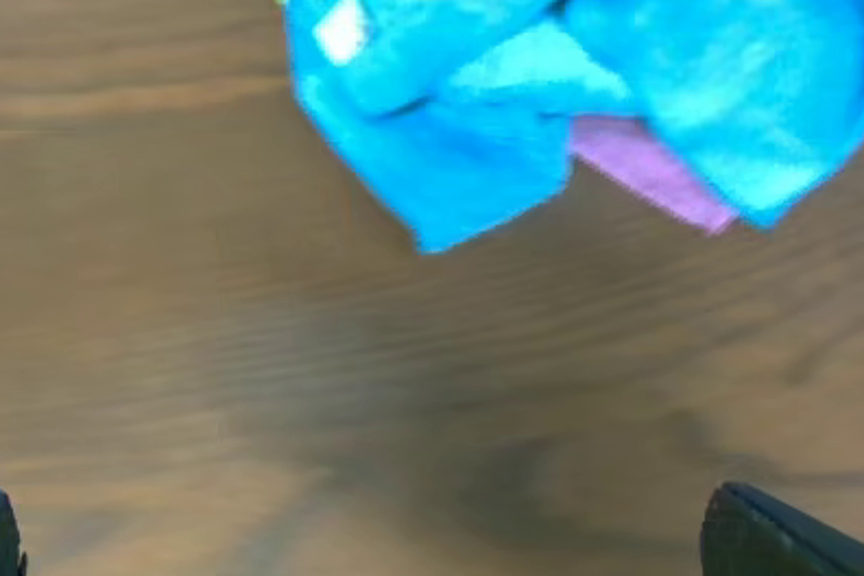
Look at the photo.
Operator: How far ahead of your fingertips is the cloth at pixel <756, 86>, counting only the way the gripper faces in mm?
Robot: 253
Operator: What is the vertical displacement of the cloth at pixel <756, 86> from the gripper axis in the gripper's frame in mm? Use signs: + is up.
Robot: 21
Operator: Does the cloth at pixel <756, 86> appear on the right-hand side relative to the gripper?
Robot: yep
